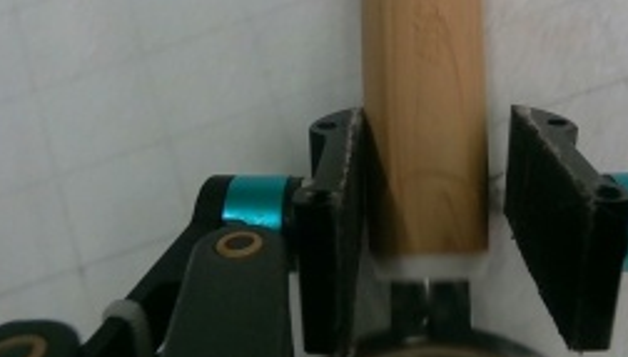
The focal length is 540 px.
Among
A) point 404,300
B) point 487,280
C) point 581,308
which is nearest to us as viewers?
point 581,308

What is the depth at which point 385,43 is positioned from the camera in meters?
0.090

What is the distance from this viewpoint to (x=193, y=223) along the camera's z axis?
76 millimetres

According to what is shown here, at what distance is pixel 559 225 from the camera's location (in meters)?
0.069

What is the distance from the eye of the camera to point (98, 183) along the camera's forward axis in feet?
0.394

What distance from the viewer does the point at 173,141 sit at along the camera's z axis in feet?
0.388

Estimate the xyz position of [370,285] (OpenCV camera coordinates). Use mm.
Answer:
(10, 19, 96)

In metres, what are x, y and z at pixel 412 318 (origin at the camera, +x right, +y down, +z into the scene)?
(0.016, 0.022, 0.085)

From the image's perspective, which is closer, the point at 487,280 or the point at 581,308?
the point at 581,308

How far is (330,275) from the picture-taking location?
7.0cm

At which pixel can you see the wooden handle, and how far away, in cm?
(419, 33), 8.7 cm

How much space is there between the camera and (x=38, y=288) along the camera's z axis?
0.394ft

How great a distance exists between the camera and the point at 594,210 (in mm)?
60

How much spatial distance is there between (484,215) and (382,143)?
0.80 inches

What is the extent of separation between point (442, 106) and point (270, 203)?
3.2 cm

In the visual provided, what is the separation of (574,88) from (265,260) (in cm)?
7.8
